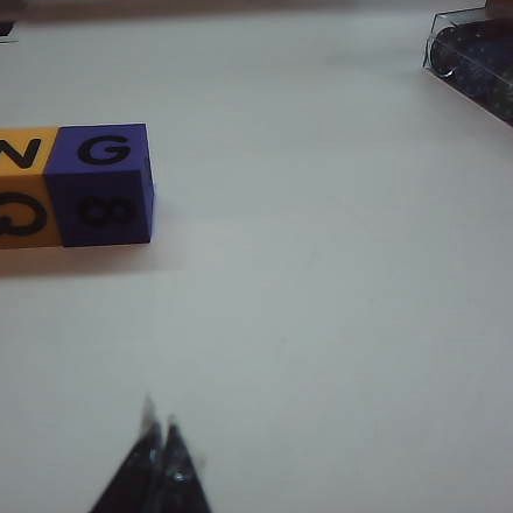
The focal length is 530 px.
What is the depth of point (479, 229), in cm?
31.2
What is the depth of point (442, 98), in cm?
44.2
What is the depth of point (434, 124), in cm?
41.1
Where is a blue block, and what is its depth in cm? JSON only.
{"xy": [97, 169], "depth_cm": 27.8}
